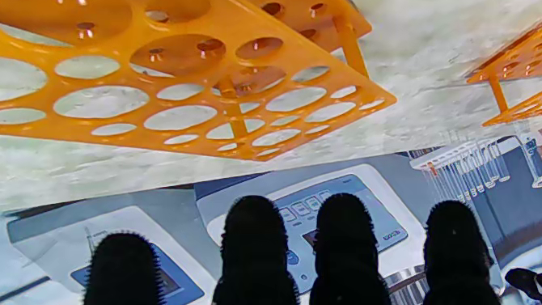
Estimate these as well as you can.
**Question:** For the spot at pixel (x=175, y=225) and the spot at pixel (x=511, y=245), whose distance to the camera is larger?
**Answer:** the spot at pixel (x=511, y=245)

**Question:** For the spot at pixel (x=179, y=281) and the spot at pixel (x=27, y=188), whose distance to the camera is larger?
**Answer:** the spot at pixel (x=179, y=281)

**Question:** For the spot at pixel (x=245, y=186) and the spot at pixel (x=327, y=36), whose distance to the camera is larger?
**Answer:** the spot at pixel (x=245, y=186)

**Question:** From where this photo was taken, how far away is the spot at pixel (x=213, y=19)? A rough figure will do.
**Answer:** 0.13 m

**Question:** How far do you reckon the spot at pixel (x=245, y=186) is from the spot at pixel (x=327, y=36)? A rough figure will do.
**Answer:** 0.50 m

